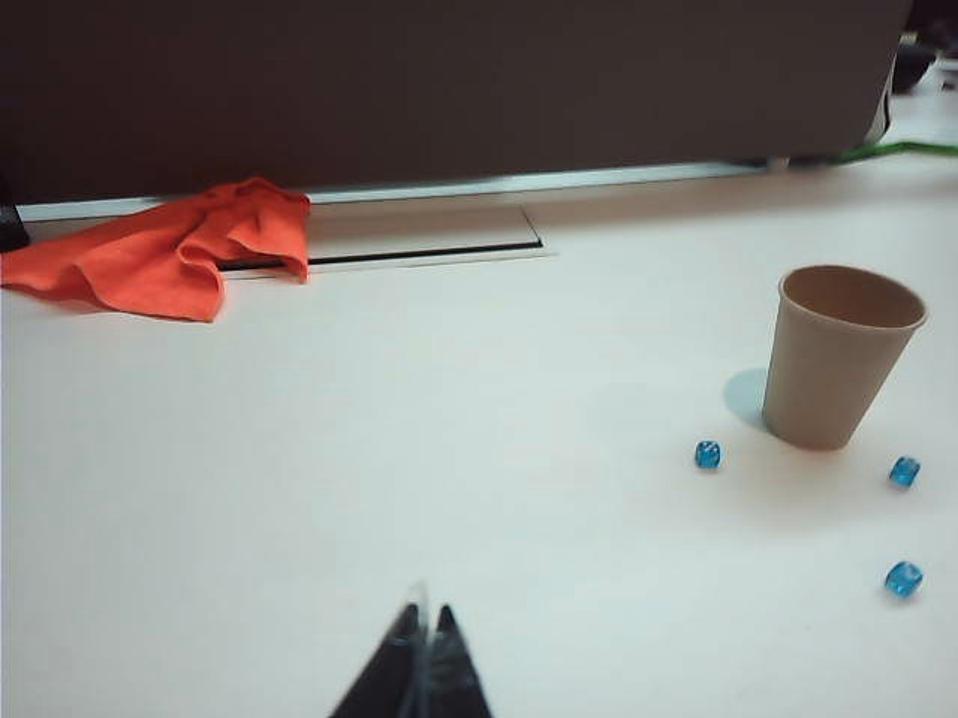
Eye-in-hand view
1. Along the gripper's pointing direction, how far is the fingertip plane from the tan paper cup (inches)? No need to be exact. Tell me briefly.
About 11 inches along the axis.
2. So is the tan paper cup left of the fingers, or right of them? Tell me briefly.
Easy: right.
